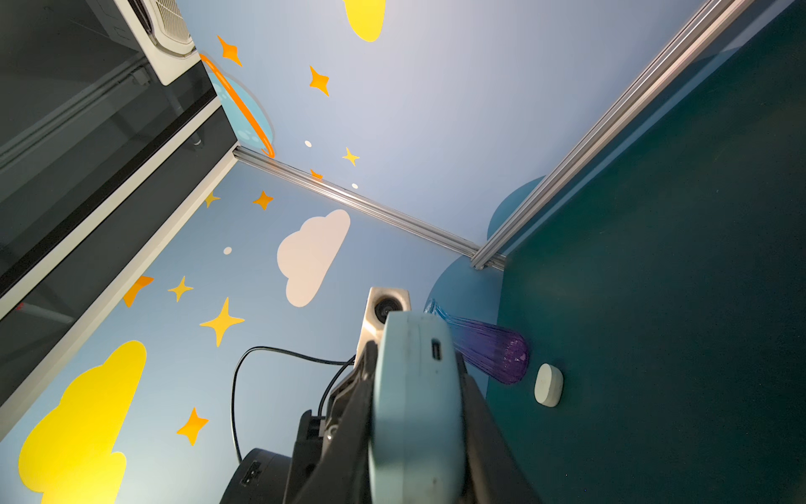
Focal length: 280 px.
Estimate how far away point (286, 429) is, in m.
0.656
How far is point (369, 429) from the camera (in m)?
0.080
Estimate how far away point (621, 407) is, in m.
0.346
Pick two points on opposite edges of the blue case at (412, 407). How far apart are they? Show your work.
Physical size ≈ 2.5 cm
Opposite edges: (373, 407), (461, 407)
Size in pixels = 461 - 373 = 88 px
